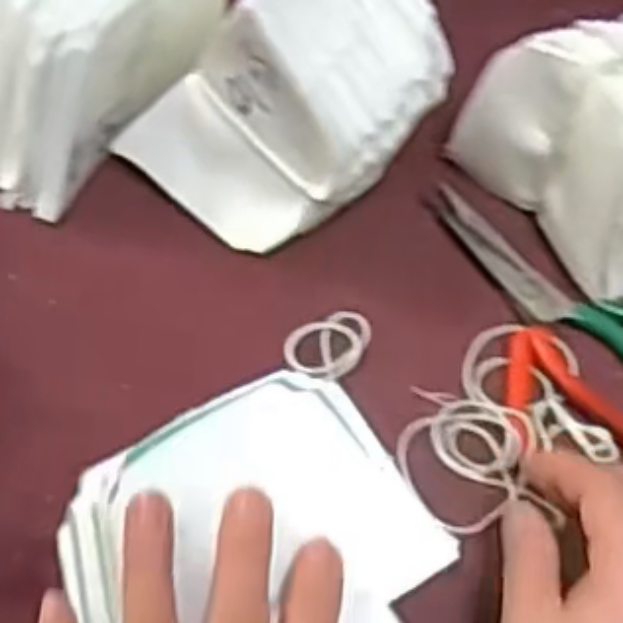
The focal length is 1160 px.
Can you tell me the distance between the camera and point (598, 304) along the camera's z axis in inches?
20.97

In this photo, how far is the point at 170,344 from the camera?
530mm

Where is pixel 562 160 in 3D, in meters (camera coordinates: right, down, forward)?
(0.112, -0.066, 0.541)

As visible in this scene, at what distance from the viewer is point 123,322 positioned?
21.07 inches

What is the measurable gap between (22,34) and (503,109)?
8.68 inches

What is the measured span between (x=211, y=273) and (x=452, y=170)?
0.136 metres

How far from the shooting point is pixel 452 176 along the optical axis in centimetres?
59.6

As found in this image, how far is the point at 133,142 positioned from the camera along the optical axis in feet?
1.898

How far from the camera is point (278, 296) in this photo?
0.545 m

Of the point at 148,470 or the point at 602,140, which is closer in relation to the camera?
the point at 148,470

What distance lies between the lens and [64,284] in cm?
54.5

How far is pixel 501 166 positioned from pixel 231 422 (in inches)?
9.59

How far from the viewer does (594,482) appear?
1.367 feet

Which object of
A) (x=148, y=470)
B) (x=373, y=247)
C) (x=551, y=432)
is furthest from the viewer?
(x=373, y=247)

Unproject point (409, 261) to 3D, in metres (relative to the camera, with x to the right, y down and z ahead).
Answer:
(0.046, -0.023, 0.559)

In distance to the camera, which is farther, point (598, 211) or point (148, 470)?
point (598, 211)

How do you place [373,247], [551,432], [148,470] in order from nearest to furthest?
[148,470] → [551,432] → [373,247]

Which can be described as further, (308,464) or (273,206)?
(273,206)

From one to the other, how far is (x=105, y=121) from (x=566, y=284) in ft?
0.761

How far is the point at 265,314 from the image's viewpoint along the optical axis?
53.9cm

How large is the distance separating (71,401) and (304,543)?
0.557 feet

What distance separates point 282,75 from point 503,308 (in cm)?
14.5

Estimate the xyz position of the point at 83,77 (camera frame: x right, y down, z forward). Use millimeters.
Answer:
(-102, -103, 528)
